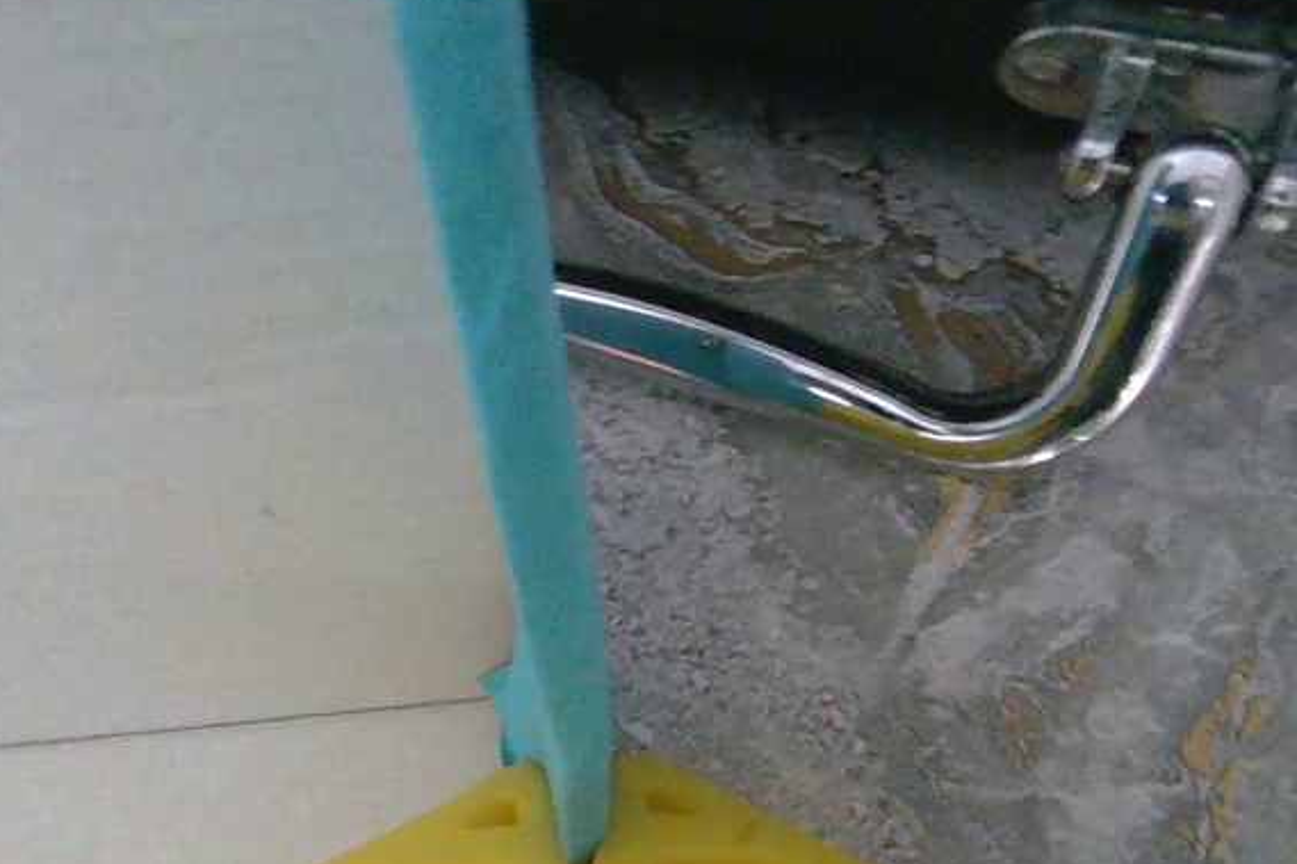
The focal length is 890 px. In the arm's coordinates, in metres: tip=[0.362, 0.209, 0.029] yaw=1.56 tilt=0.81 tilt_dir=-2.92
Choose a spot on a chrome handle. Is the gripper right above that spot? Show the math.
Chrome handle: at (1177, 219)
Going straight down, the gripper lands at: (600, 812)
Offset right in the picture ~ 0.061 m
Offset up in the picture ~ 0.050 m
Picture right, in the arm's axes = (cos(yaw), sin(yaw)) = (cos(1.56), sin(1.56)) = (0.011, 1.000)
Picture up, in the arm's axes = (-sin(yaw), cos(yaw)) = (-1.000, 0.011)
Move = offset right * picture right + offset up * picture up = 0.061 * (0.011, 1.000) + 0.050 * (-1.000, 0.011) = (-0.049, 0.062) m
New position = tip + move = (0.362, 0.209) + (-0.049, 0.062) = (0.313, 0.271) m
Length of the move = sqrt((-0.049)**2 + 0.062**2) = 0.079 m
Lined up (within 0.02 m)? 0.079 >= 0.02, so no
